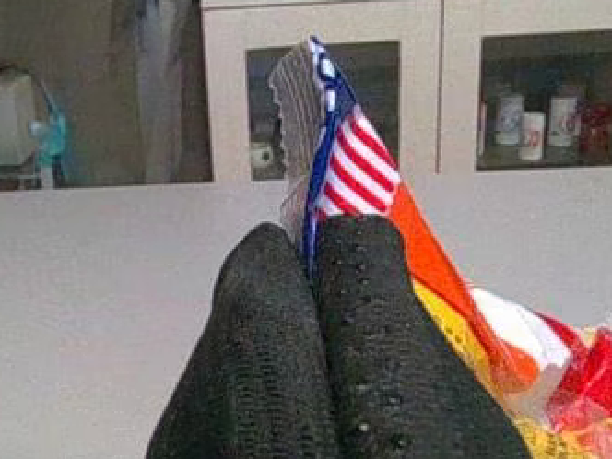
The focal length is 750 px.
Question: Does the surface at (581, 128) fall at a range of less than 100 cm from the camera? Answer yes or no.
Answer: no

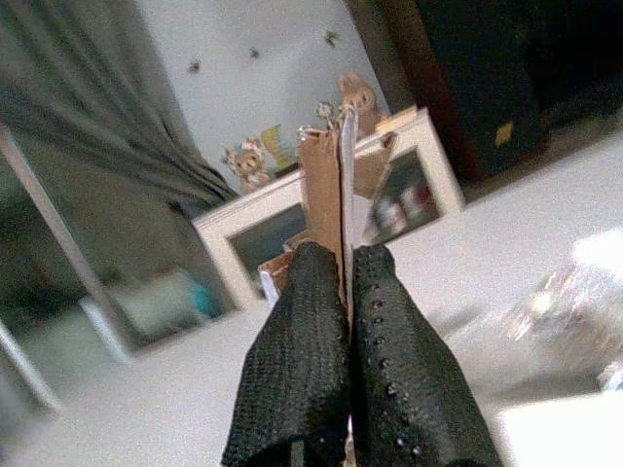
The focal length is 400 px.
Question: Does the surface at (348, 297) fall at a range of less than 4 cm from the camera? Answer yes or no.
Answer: no

